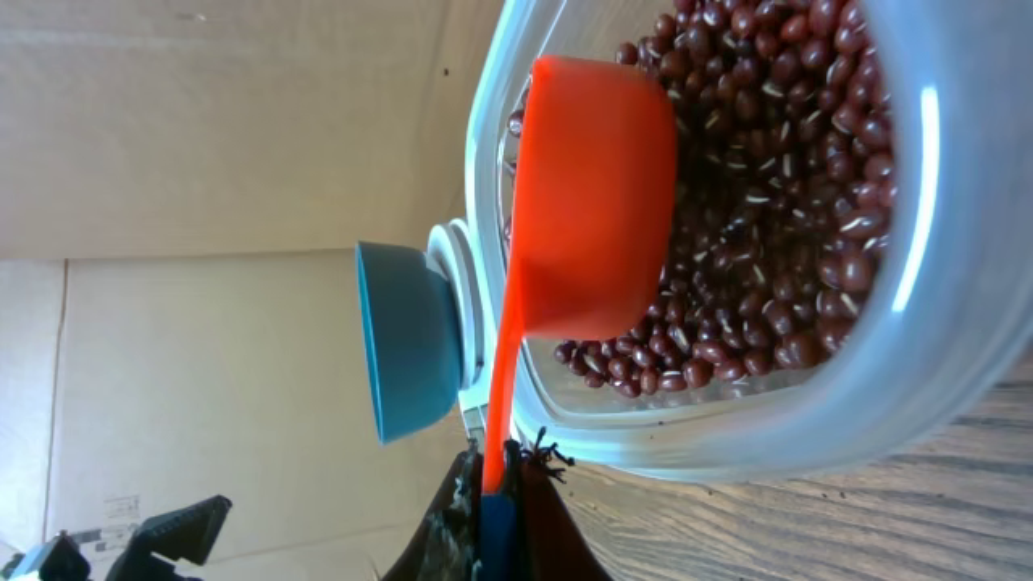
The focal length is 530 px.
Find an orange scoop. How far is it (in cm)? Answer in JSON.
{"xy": [575, 233], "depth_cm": 9.8}
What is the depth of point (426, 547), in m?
0.061
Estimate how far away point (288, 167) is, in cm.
76.1
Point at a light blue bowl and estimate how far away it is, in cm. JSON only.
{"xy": [410, 321], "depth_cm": 37.0}
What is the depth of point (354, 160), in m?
0.769
